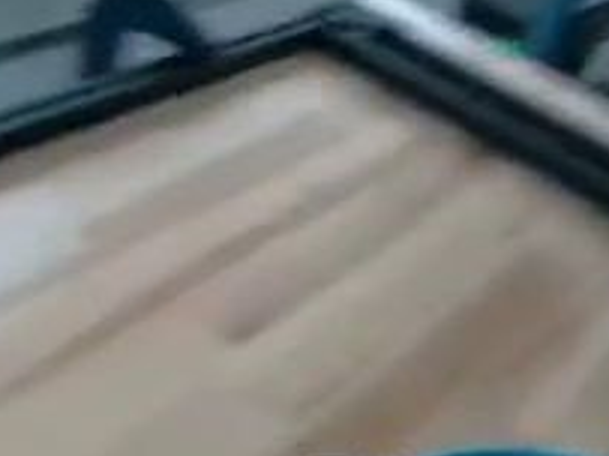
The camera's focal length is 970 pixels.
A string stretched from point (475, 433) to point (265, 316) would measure 12 cm.
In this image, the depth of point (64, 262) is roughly 49 cm.
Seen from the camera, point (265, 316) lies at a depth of 50 cm.
